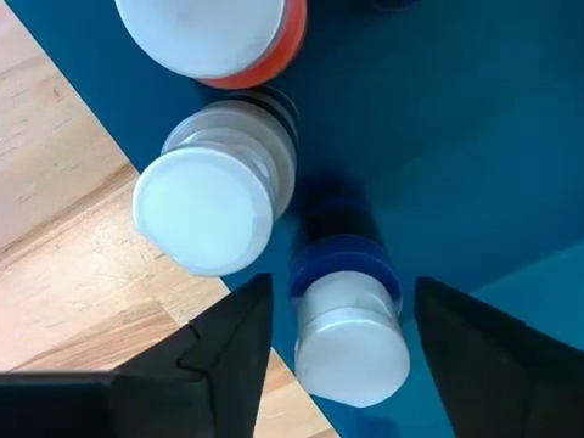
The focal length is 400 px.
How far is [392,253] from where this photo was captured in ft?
0.629

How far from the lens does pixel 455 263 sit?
19.3cm

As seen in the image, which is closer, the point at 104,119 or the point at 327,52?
the point at 104,119

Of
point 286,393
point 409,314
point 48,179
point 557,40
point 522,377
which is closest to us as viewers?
point 522,377

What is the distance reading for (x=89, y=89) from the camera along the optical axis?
103 mm

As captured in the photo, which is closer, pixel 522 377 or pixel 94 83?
pixel 522 377

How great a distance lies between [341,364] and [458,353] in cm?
2.6

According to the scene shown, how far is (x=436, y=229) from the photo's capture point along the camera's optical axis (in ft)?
0.612

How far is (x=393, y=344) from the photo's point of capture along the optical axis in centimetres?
8.7

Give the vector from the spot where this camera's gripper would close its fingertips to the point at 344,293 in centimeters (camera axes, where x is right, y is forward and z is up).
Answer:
(-0.2, -1.4, 0.2)

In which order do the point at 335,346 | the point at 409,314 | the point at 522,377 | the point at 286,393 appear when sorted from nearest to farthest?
the point at 522,377 < the point at 335,346 < the point at 409,314 < the point at 286,393

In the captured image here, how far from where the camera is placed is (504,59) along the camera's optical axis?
0.156 metres

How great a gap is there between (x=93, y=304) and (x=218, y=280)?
68mm

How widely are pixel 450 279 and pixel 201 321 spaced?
155 mm

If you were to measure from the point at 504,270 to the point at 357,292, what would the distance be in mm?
136

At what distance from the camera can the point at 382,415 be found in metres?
0.169

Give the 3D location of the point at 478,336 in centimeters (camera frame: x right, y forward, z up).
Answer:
(3.5, 7.1, -2.2)

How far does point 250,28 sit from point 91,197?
150mm

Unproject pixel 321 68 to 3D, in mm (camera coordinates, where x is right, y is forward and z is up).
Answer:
(12, 159, 61)

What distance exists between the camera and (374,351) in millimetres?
88

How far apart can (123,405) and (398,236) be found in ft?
0.542

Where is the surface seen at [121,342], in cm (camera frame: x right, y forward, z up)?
(-9.3, 21.7, -6.7)

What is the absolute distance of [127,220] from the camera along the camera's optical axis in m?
0.189

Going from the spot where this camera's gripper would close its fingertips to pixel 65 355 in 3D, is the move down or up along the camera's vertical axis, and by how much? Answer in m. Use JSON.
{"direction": "down", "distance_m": 0.056}

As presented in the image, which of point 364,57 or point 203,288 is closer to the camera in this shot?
point 364,57

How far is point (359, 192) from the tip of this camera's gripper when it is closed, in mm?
79

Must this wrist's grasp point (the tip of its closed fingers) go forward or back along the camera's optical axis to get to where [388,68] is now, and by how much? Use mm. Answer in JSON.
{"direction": "forward", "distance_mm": 50}
